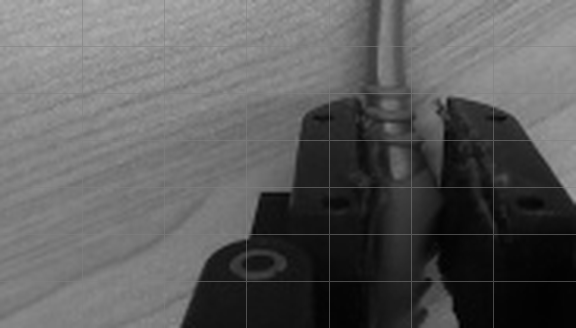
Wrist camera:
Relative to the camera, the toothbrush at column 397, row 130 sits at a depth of 9 cm.
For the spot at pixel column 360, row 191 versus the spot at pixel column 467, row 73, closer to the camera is the spot at pixel column 360, row 191.
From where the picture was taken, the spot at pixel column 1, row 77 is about 12 cm away.
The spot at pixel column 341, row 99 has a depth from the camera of 10 cm.
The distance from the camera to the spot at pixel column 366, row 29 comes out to 11 cm.
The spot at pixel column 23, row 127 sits 12 cm from the camera.
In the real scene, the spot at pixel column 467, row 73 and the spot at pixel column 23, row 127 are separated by 7 cm, point to point.
